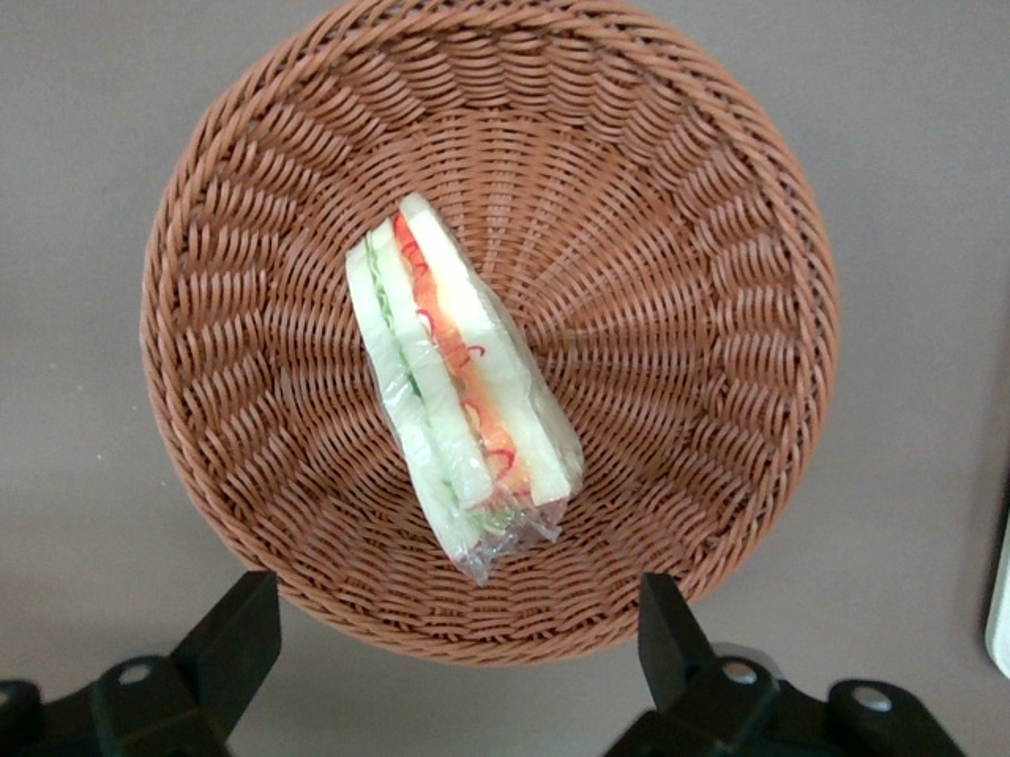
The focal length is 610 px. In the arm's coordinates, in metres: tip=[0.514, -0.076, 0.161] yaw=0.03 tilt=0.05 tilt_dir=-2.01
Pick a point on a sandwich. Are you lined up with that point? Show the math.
Sandwich: pixel (458, 379)
Where the gripper would land: (472, 530)
Offset right in the image ≈ -0.006 m
Offset up in the image ≈ 0.042 m
Image right, in the arm's axes = (cos(yaw), sin(yaw)) = (cos(0.03), sin(0.03)) = (1.000, 0.030)
Image up, in the arm's axes = (-sin(yaw), cos(yaw)) = (-0.030, 1.000)
Move = offset right × image right + offset up × image up = -0.006 × (1.000, 0.030) + 0.042 × (-0.030, 1.000) = (-0.007, 0.042) m
New position = tip + move = (0.514, -0.076) + (-0.007, 0.042) = (0.507, -0.034) m
Distance to move = √((-0.007)² + 0.042²) = 0.043 m
Lined up (within 0.02 m)? 0.043 ≥ 0.02, so no
